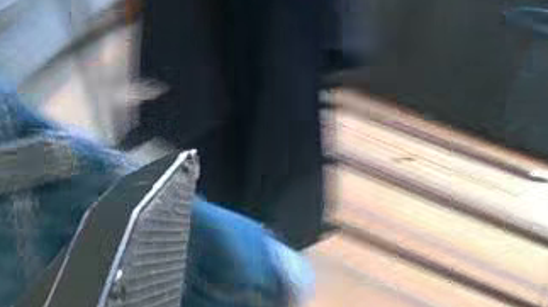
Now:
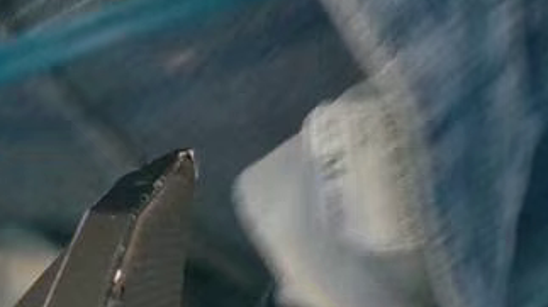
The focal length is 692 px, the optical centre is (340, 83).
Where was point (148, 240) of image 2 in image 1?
on the gripper
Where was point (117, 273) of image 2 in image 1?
on the gripper
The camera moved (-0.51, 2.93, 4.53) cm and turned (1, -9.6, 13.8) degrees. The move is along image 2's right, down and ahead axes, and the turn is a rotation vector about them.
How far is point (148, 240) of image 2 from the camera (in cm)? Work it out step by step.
In image 1: it moves with the camera, so can't triangulate
Depth ≈ 8.6 cm
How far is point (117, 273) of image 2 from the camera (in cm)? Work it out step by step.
In image 1: it moves with the camera, so can't triangulate
Depth ≈ 7.8 cm
